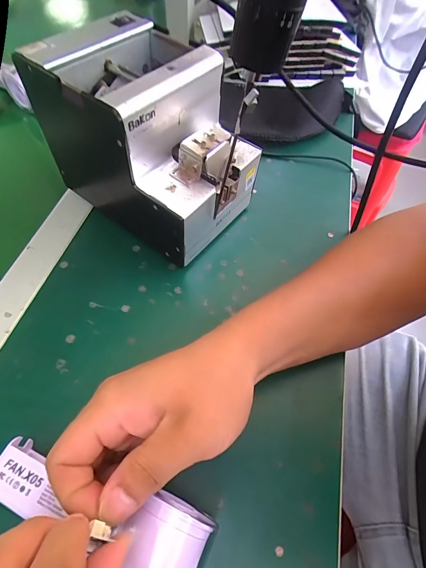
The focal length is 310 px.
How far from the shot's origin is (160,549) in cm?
16.7

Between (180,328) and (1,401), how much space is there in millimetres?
155

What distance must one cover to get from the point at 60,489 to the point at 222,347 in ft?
0.378

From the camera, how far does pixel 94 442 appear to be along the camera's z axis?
16.9cm

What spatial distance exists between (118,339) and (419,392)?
1.260 feet

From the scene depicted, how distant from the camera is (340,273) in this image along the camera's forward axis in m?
0.255

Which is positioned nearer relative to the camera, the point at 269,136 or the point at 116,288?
the point at 116,288

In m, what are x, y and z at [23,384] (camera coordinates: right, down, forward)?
(-0.158, 0.084, 0.258)

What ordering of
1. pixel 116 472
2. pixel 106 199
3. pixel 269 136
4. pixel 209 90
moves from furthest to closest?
pixel 269 136
pixel 106 199
pixel 209 90
pixel 116 472

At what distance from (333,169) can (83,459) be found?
0.423m

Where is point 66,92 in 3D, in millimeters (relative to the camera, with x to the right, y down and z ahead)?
(-111, -145, 235)

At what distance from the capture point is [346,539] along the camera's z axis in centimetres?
39.4

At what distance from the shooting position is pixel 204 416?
0.553ft

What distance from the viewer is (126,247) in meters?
0.334

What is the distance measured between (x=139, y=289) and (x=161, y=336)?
0.056 meters

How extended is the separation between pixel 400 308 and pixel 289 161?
247 mm

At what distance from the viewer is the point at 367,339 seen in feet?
0.893

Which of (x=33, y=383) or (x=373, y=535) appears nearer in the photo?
(x=33, y=383)

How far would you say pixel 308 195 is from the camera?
39.7 centimetres

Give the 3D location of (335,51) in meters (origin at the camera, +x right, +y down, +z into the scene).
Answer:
(0.196, -0.371, 0.494)

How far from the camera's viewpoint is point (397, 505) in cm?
33.9

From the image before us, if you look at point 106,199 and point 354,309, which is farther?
point 106,199

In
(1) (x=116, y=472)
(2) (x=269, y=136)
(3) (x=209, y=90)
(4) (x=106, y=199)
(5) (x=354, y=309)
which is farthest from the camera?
(2) (x=269, y=136)
